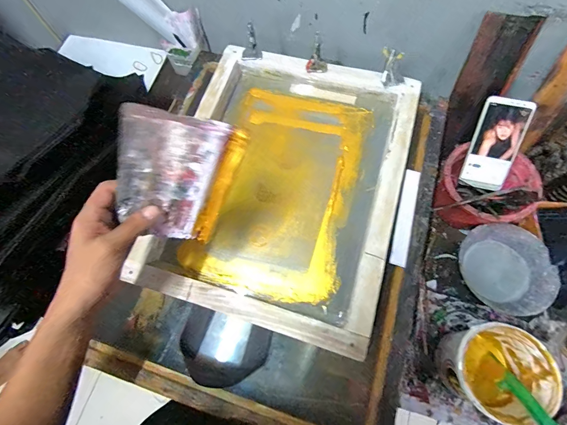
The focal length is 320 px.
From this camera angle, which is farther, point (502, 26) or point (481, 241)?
point (481, 241)

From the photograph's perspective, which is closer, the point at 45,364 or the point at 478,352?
the point at 45,364

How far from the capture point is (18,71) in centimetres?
56.1

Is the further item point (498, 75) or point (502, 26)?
point (498, 75)

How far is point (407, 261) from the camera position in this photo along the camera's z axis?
0.483 m

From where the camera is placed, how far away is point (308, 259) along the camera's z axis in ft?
1.610

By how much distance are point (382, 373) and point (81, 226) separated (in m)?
0.413

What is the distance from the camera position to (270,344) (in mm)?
458

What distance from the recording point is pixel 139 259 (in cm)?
46.5

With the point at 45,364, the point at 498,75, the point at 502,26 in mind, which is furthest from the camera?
the point at 498,75

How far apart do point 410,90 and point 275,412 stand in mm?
538

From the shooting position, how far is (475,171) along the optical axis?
1.881 ft

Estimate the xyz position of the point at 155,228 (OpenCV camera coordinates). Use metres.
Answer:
(-0.153, 0.019, 0.373)

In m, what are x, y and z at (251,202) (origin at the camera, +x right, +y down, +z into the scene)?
(-0.053, -0.017, 0.521)

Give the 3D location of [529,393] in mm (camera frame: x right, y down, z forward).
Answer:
(347, 255, 460)

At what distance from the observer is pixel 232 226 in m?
0.510

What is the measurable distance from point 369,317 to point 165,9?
2.488ft

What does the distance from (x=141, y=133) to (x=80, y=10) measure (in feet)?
2.887

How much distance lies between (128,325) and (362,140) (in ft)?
1.788

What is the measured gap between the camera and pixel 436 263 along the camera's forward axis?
0.621 metres

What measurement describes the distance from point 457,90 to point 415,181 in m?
0.228

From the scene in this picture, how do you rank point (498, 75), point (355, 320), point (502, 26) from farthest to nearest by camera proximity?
point (498, 75)
point (502, 26)
point (355, 320)

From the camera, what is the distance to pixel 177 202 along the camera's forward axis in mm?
350
